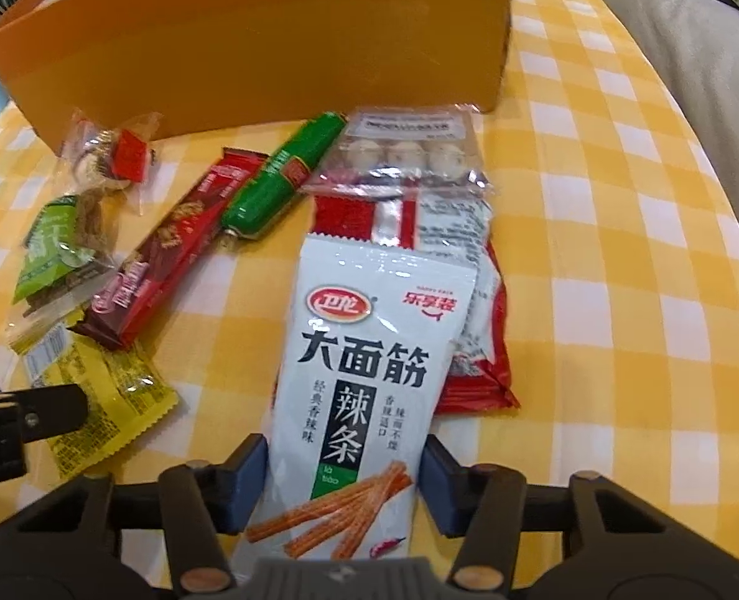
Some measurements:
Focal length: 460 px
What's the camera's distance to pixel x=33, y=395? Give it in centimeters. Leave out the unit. 12
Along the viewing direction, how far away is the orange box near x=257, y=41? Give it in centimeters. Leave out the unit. 20
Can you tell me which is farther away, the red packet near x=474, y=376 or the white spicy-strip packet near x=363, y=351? red packet
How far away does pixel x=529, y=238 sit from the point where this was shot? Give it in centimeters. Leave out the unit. 20
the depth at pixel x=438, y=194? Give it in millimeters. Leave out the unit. 186
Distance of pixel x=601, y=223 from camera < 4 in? nope
